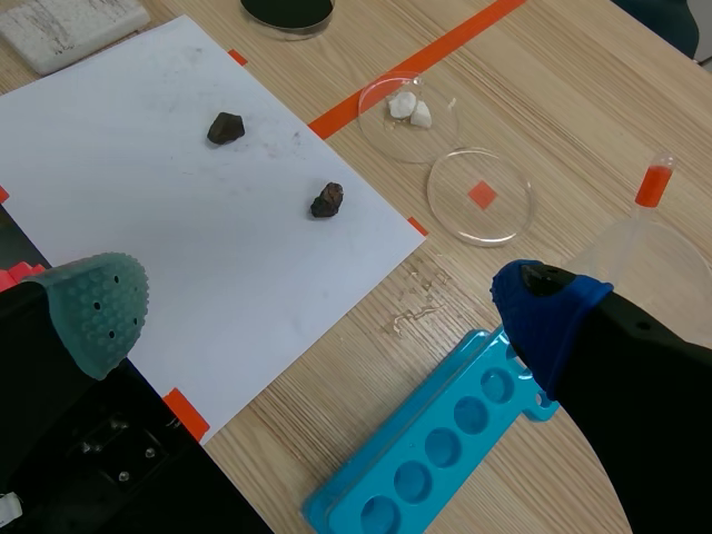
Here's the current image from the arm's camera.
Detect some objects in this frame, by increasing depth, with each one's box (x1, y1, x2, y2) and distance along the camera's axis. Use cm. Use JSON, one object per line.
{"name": "plastic tube", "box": [609, 152, 676, 286], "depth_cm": 23.9}
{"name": "blue test tube rack", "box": [303, 327, 557, 534], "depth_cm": 26.2}
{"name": "white paper sheet", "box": [0, 17, 423, 443], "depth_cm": 32.0}
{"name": "dark brown rock", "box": [310, 182, 344, 218], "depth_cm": 32.2}
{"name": "dark brown rock", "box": [207, 112, 245, 145], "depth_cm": 33.6}
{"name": "white stone", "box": [0, 0, 150, 75], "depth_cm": 34.5}
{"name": "clear petri dish", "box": [427, 148, 535, 247], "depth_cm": 36.5}
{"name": "white stone", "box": [388, 91, 417, 119], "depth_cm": 37.2}
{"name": "clear petri dish", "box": [358, 72, 458, 164], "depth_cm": 37.4}
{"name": "white stone", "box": [411, 101, 432, 128], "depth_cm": 37.4}

